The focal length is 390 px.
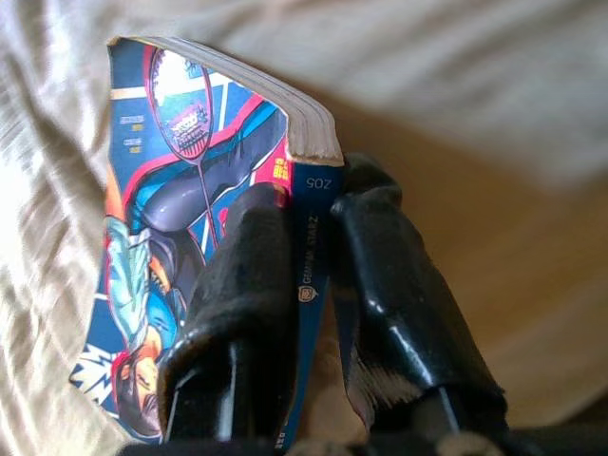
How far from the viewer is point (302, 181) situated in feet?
0.262

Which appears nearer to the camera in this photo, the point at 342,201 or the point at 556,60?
the point at 342,201

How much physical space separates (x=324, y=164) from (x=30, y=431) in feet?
1.102

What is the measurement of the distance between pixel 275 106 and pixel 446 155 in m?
0.061

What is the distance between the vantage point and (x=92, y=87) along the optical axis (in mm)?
221

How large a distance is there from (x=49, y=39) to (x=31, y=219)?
12.2 centimetres

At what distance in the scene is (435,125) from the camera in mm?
125

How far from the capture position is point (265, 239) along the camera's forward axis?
65mm

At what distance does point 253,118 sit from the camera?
0.471 feet

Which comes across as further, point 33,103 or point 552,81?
point 33,103

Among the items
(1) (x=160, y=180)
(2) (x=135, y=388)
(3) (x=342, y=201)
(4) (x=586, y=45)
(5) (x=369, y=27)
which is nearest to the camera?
(3) (x=342, y=201)

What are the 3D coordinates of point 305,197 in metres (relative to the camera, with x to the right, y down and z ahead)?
(0.001, -0.006, 0.081)

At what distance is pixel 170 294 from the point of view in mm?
200

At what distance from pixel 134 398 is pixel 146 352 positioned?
39 millimetres

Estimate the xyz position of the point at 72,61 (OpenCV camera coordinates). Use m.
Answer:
(-0.141, -0.101, 0.233)

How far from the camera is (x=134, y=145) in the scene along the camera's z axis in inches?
7.98

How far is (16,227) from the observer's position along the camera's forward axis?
278 millimetres
